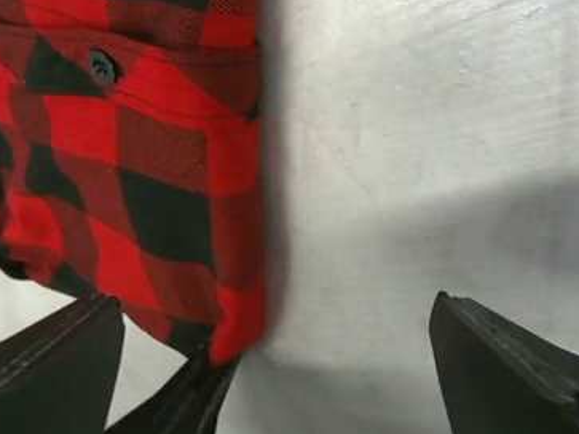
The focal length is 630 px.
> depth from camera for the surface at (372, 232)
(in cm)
~18.9 centimetres
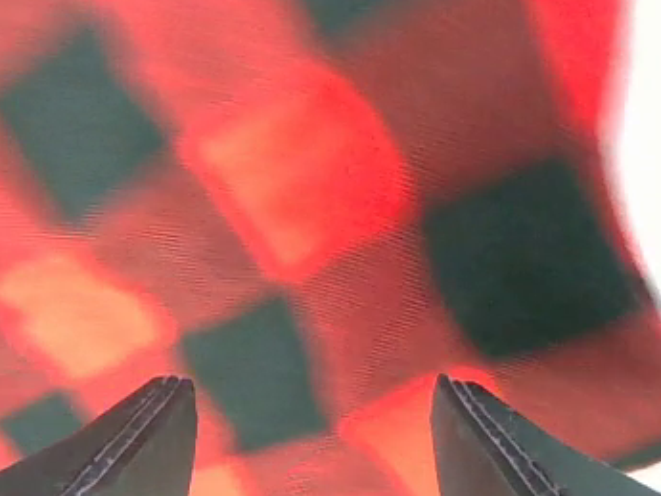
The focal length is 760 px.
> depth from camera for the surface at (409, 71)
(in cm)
~14.2 centimetres
